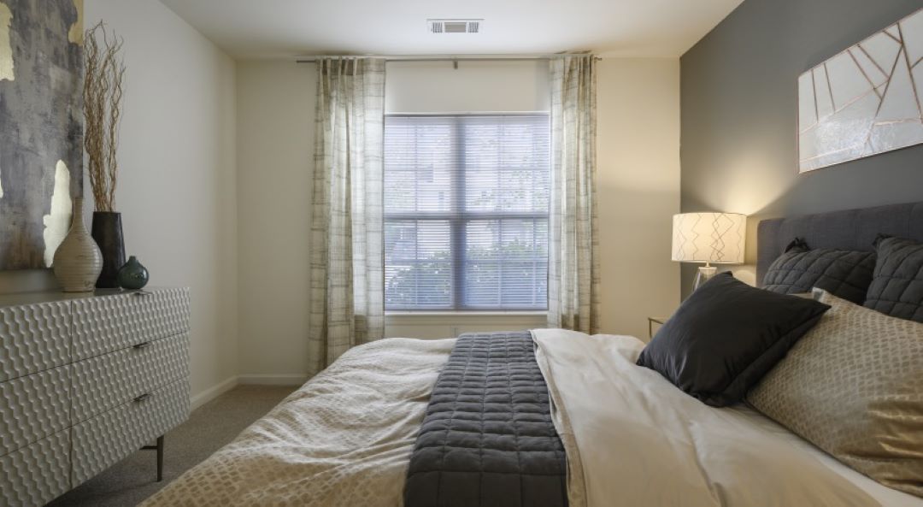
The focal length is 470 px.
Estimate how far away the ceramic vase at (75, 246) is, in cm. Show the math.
Edge pixels: (78, 197), (77, 293)
Real size ≈ 40.5 cm
Apparent size = √((78 - 77)² + (293 - 197)²) = 96 px
Distance = focal length × real size / apparent size = 470 × 40.5 / 96 = 198.3 cm
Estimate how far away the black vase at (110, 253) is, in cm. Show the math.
Edge pixels: (105, 211), (112, 288)
Real size ≈ 36.8 cm
Apparent size = √((112 - 105)² + (288 - 211)²) = 77 px
Distance = focal length × real size / apparent size = 470 × 36.8 / 77 = 224.6 cm
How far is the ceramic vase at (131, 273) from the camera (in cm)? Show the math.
Edge pixels: (132, 255), (132, 290)
Real size ≈ 16.2 cm
Apparent size = 290 - 255 = 35 px
Distance = focal length × real size / apparent size = 470 × 16.2 / 35 = 217.5 cm
